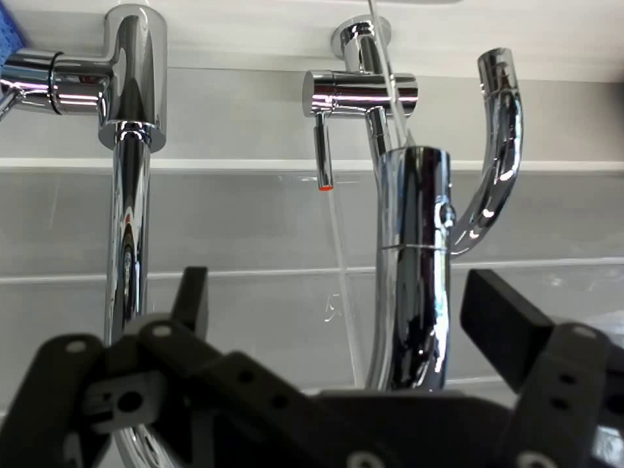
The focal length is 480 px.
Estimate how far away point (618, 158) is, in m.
0.513
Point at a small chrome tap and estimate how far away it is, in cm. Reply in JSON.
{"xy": [424, 236], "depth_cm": 18.2}
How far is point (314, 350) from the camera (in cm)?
41.0
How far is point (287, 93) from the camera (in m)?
0.474
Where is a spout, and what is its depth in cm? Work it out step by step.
Pixel: (498, 80)
Edge pixels: (479, 241), (508, 50)
Apparent span = √((508 − 479)² + (241 − 50)²) = 193 px
Actual span ≈ 10.9 cm
Depth = focal length × actual span / apparent span = 480 × 10.9 / 193 = 27.1 cm
